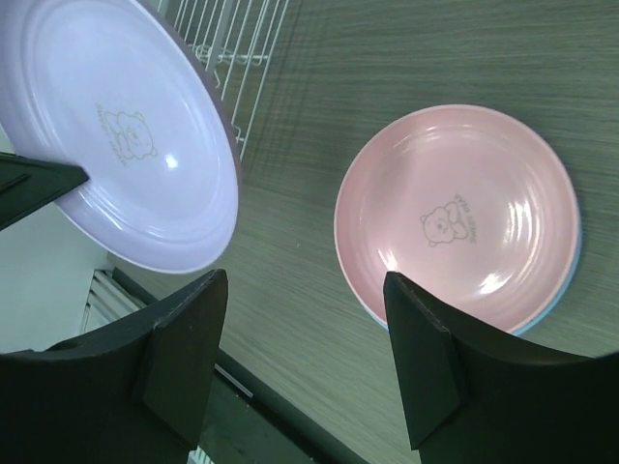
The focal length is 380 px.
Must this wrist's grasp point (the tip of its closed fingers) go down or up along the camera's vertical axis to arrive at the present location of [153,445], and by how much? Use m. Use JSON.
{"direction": "down", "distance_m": 0.029}

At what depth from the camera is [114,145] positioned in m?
0.259

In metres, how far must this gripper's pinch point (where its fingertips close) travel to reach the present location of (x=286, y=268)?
0.310

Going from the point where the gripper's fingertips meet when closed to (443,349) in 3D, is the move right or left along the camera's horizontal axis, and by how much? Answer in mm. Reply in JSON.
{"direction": "right", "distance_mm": 32}

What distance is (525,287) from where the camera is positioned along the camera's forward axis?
0.931 ft

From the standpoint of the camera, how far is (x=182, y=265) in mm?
268

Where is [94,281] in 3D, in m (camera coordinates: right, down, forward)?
(-0.444, 0.103, 0.770)

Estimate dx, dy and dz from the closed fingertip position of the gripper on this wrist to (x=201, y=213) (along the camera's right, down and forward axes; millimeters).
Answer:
(-69, -30, 99)

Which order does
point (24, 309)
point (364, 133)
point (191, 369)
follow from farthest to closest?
point (24, 309)
point (364, 133)
point (191, 369)

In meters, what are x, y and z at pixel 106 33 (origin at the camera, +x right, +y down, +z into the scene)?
(-0.112, -0.108, 0.205)

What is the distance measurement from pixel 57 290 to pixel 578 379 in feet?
2.864

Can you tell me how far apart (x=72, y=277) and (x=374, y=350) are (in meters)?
0.654

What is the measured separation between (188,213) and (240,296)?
265 millimetres

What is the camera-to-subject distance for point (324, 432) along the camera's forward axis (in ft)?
1.328

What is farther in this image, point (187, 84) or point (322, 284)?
point (322, 284)

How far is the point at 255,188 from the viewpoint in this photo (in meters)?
0.505

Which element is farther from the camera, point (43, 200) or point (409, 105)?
point (409, 105)

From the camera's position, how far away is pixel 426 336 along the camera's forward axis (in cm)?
9.8

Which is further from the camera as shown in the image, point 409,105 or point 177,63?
point 409,105

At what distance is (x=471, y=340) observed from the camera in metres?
0.080

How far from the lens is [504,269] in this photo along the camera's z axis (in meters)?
0.299

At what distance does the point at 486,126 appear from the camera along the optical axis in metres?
0.294

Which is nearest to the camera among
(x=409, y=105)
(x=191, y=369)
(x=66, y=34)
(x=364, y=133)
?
(x=191, y=369)

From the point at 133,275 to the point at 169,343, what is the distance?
661 millimetres

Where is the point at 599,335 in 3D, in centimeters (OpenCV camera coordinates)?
(20.7, 7.5, 26.9)

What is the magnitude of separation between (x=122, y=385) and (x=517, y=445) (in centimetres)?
6.8

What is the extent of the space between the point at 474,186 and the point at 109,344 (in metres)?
0.300
